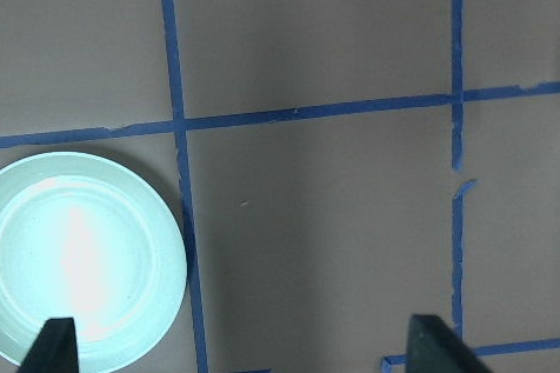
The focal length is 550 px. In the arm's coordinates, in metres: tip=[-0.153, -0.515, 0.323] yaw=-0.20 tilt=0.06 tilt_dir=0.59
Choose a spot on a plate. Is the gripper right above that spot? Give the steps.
Plate: pixel (65, 234)
Spot straight below the gripper: (206, 182)
Offset right in the picture ≈ -0.123 m
Offset up in the picture ≈ -0.043 m
Picture right, in the arm's axes = (cos(yaw), sin(yaw)) = (cos(-0.20), sin(-0.20)) = (0.980, -0.199)
Picture up, in the arm's axes = (-sin(yaw), cos(yaw)) = (0.199, 0.980)
Move = offset right × picture right + offset up × picture up = -0.123 × (0.980, -0.199) + (-0.043) × (0.199, 0.980) = (-0.129, -0.018) m
New position = tip + move = (-0.153, -0.515) + (-0.129, -0.018) = (-0.282, -0.533) m
Length of the move = √((-0.129)² + (-0.018)²) = 0.130 m
Lined up (within 0.02 m)? 0.130 ≥ 0.02, so no
